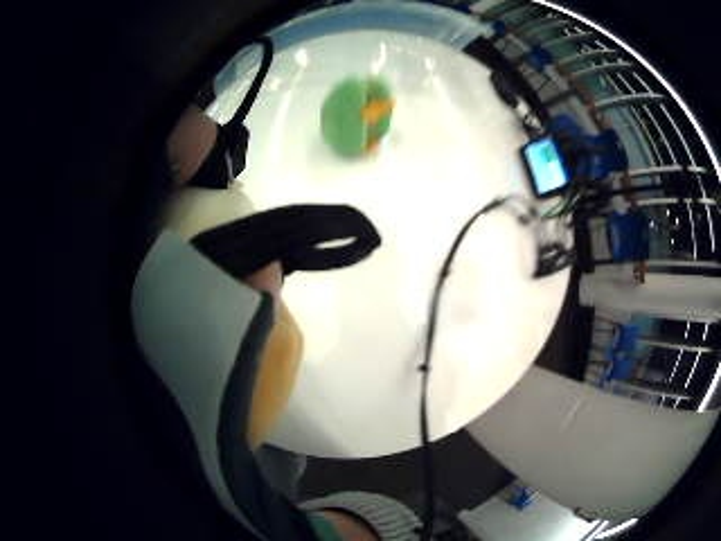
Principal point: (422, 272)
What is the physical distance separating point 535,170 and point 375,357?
0.438 meters

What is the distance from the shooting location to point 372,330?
0.189 metres

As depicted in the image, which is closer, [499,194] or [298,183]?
[298,183]

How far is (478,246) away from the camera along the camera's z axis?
259 millimetres

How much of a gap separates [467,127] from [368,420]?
483mm

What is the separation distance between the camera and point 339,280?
178 millimetres

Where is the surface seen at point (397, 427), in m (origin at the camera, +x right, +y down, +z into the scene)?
(-0.034, 0.211, 0.192)

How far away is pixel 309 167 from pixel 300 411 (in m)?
0.286

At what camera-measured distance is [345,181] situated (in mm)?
180

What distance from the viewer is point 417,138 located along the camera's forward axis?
218 mm

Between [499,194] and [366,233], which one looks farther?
[499,194]

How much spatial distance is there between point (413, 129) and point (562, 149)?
0.284 m

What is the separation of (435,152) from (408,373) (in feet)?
0.981

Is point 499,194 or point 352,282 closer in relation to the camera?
point 352,282

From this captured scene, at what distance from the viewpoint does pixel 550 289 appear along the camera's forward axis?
0.344m

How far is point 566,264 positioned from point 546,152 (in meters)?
0.230

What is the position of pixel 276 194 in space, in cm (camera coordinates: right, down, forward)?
(-16.0, -8.5, 14.7)

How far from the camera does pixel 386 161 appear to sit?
200 millimetres

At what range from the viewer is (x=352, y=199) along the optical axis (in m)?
0.184

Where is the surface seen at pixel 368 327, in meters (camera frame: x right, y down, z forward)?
(-0.058, 0.059, 0.187)

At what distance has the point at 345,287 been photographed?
0.592 feet
